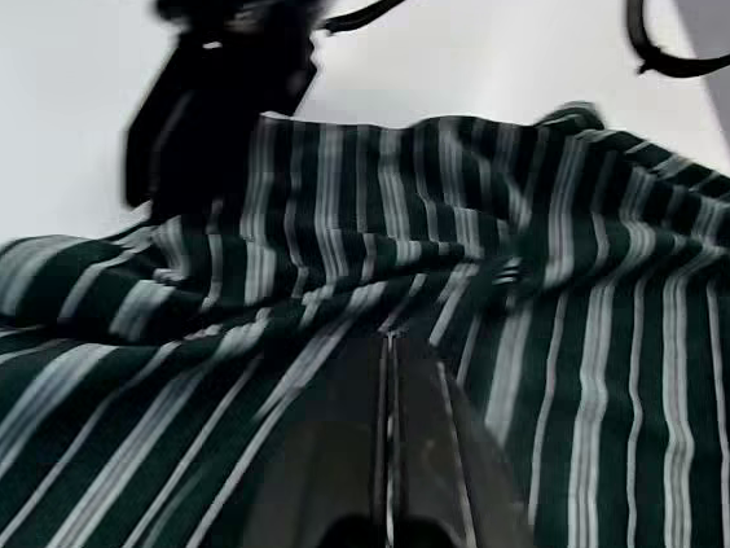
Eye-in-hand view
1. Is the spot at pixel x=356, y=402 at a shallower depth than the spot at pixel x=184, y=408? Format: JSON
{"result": true}
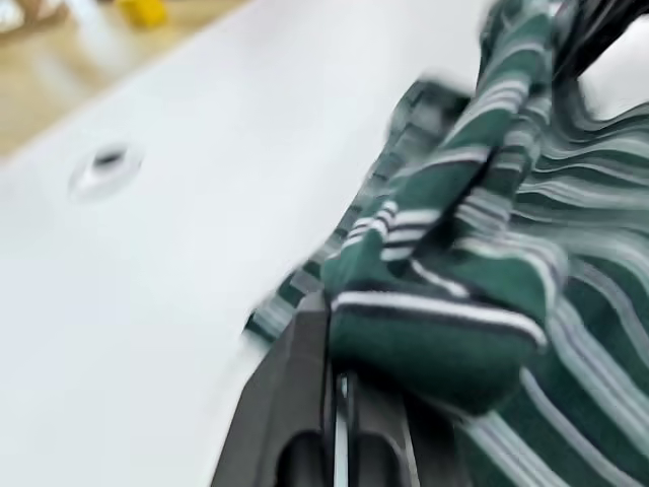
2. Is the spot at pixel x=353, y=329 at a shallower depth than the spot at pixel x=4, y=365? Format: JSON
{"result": true}
